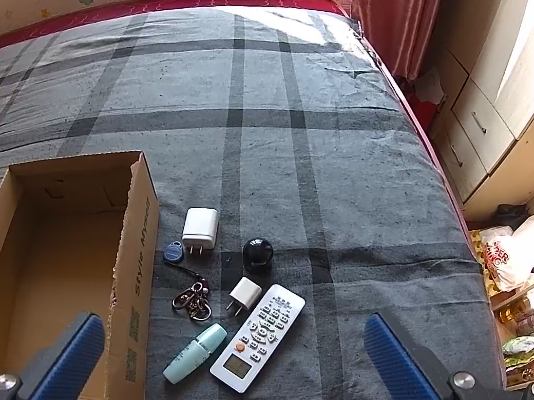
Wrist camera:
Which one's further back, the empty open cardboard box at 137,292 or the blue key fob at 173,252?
The blue key fob
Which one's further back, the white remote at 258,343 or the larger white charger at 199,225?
The larger white charger
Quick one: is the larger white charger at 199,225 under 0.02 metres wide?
No
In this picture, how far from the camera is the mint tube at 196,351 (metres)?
0.327 metres
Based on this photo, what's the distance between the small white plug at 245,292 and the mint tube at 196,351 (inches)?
3.5 inches
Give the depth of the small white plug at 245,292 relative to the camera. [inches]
14.4 inches
